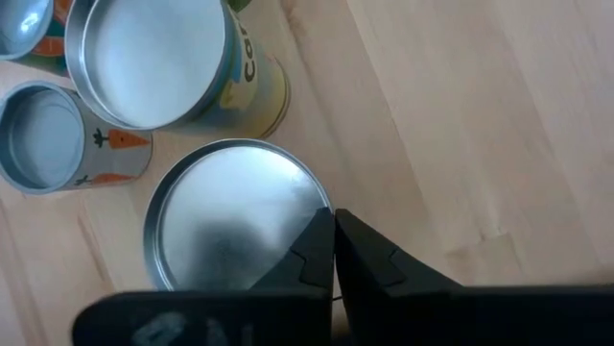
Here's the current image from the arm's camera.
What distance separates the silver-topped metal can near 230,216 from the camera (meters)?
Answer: It's about 0.125 meters away.
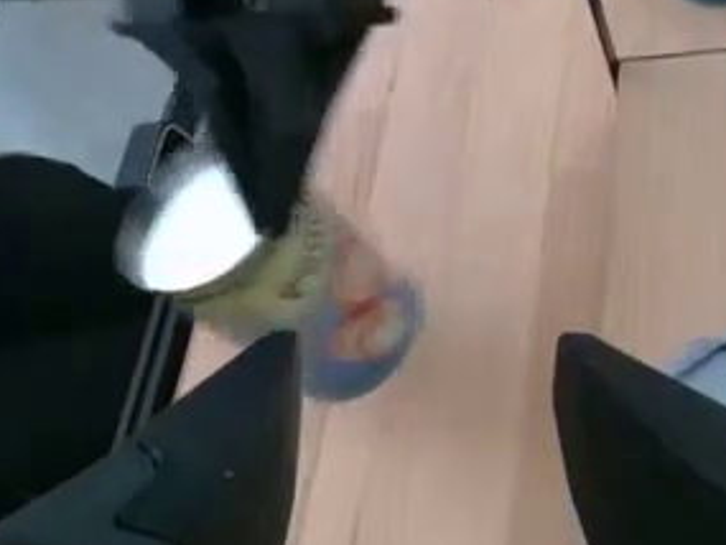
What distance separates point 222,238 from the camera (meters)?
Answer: It's about 0.281 meters away.
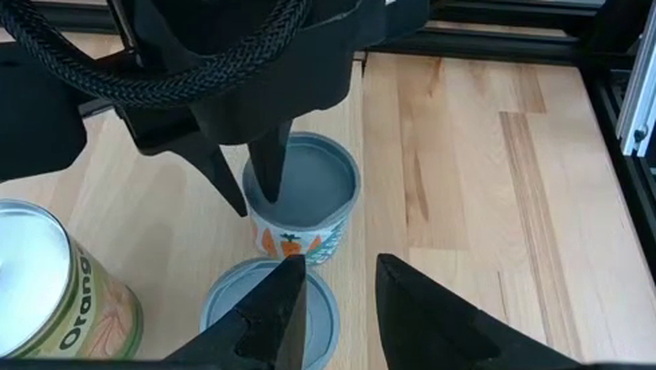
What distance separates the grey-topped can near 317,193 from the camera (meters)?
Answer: It's about 0.244 meters away.
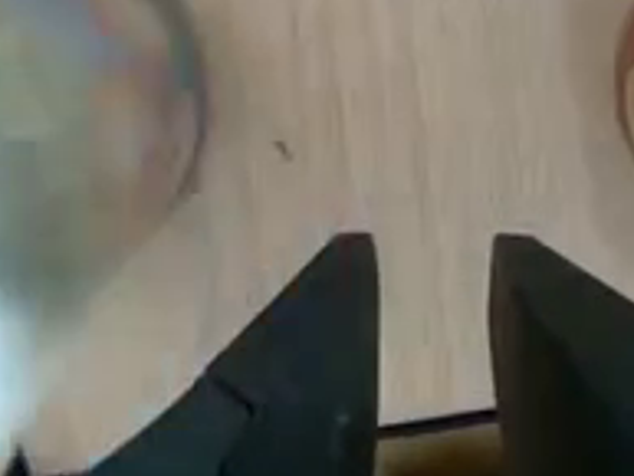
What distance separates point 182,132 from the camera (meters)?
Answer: It's about 0.202 meters away.
